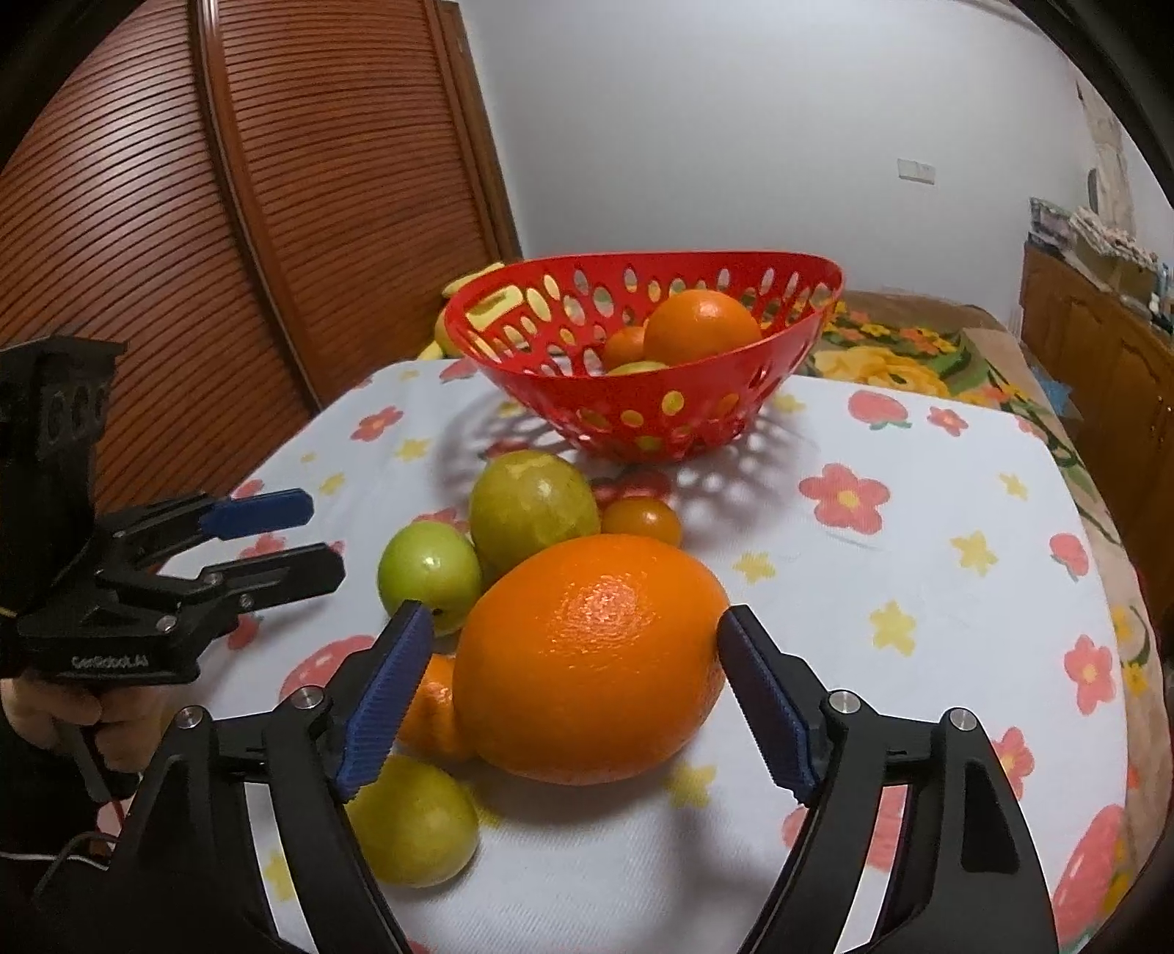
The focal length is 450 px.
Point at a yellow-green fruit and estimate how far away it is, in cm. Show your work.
Location: (532, 501)
Edges: (470, 530), (584, 478)
Apparent span = √((584 − 470)² + (530 − 478)²) = 125 px
True span ≈ 5.4 cm
Distance = focal length × true span ÷ apparent span = 450 × 5.4 ÷ 125 = 19.4 cm
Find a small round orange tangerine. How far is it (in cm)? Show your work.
Location: (633, 514)
Edges: (604, 510), (681, 525)
Apparent span = √((681 − 604)² + (525 − 510)²) = 78 px
True span ≈ 3.5 cm
Distance = focal length × true span ÷ apparent span = 450 × 3.5 ÷ 78 = 20.2 cm
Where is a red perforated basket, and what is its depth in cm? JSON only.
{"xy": [536, 323], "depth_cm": 33.3}
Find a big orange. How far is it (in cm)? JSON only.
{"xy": [588, 671], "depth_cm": 10.3}
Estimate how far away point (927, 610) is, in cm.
15.5
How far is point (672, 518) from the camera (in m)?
0.198
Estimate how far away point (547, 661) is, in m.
0.105
